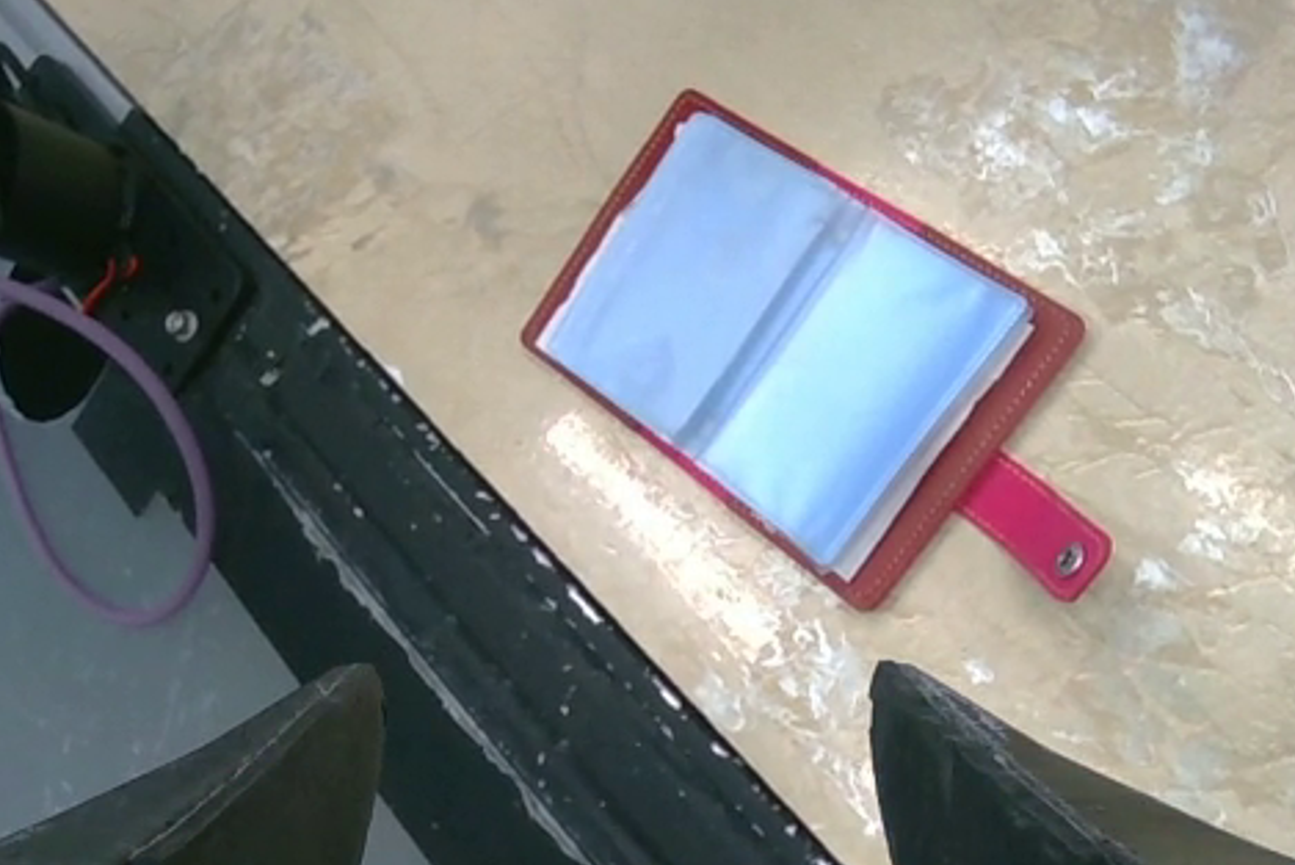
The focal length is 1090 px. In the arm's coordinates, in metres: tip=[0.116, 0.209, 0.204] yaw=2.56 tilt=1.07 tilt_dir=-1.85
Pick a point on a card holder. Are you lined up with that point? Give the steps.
Card holder: pixel (702, 391)
Spot straight below the gripper: (936, 686)
Error right in the image ≈ -0.068 m
Error up in the image ≈ 0.092 m
Image right, in the arm's axes = (cos(yaw), sin(yaw)) = (cos(2.56), sin(2.56)) = (-0.836, 0.549)
Image up, in the arm's axes = (-sin(yaw), cos(yaw)) = (-0.549, -0.836)
Move = error right * image right + error up * image up = -0.068 * (-0.836, 0.549) + 0.092 * (-0.549, -0.836) = (0.006, -0.114) m
Target = tip + move = (0.116, 0.209) + (0.006, -0.114) = (0.122, 0.095) m
Length of the move = sqrt(0.006^2 + (-0.114)^2) = 0.114 m
Lined up (within 0.02 m)? 0.114 >= 0.02, so no
